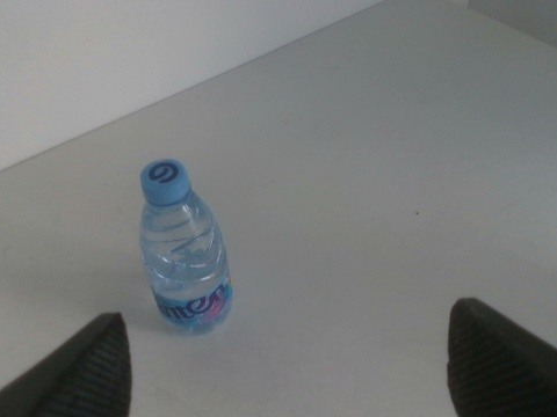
farther object (the surface at (9, 256) | the surface at (529, 123))	the surface at (529, 123)
distance camera to the surface at (71, 203)	56.0 cm
proximity winner the surface at (412, 81) vs the surface at (518, 381)	the surface at (518, 381)
the surface at (5, 378) depth from viewpoint	42.9 cm
the surface at (243, 192) depth (from camera)	55.5 cm
